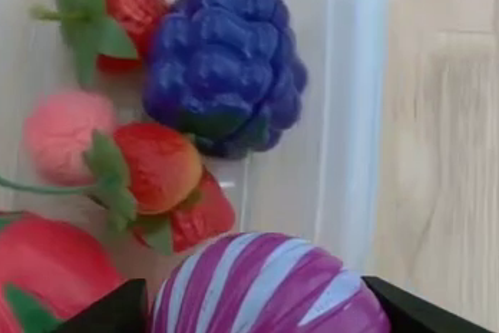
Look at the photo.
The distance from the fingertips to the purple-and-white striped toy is 29 mm.
